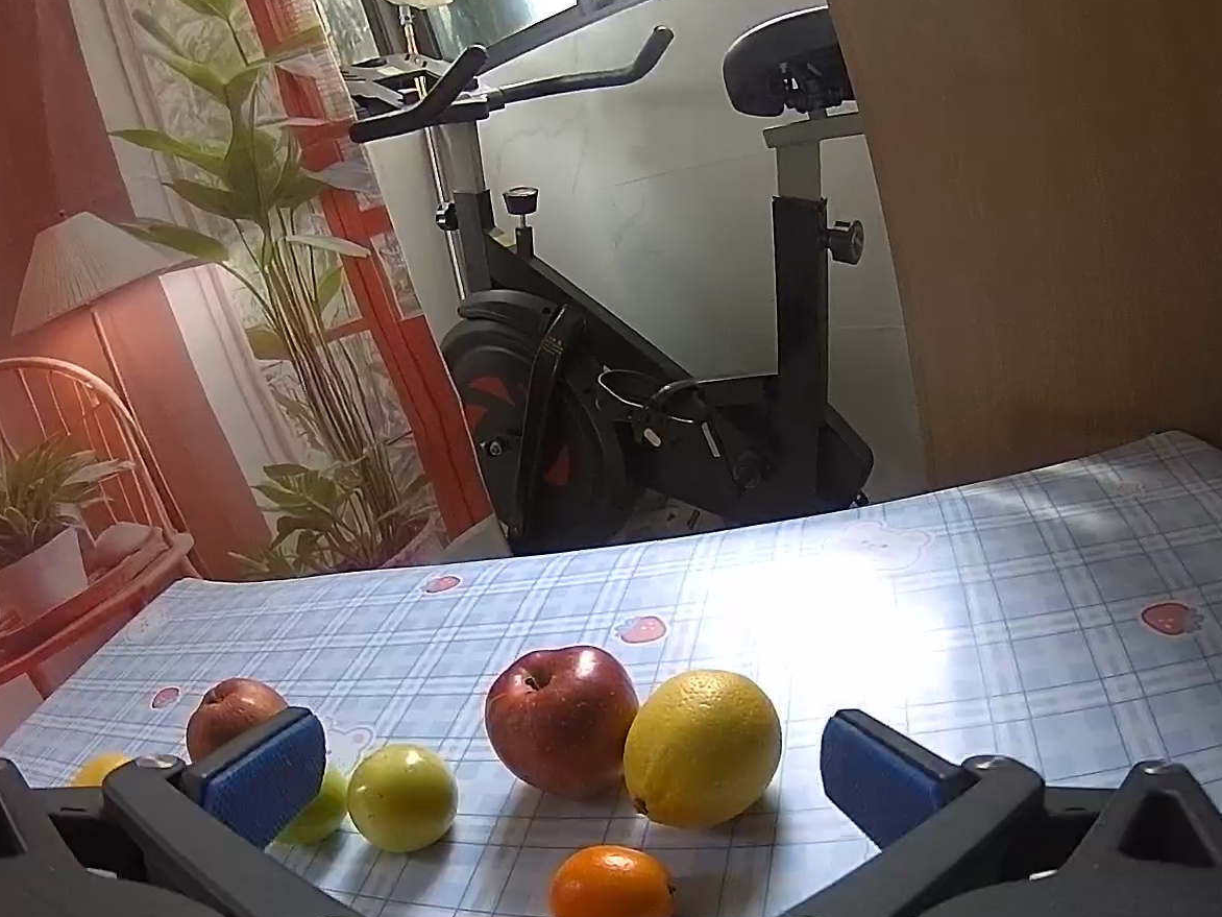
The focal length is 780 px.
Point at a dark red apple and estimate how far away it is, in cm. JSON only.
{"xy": [561, 720], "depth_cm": 30.3}
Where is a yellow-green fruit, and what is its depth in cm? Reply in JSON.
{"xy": [402, 796], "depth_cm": 31.4}
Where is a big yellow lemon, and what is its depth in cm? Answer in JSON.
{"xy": [702, 749], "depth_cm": 27.0}
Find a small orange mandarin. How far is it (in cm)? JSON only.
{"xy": [613, 885], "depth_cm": 24.4}
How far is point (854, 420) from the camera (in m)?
1.306
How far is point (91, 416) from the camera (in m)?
0.939
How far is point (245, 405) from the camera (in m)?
1.106
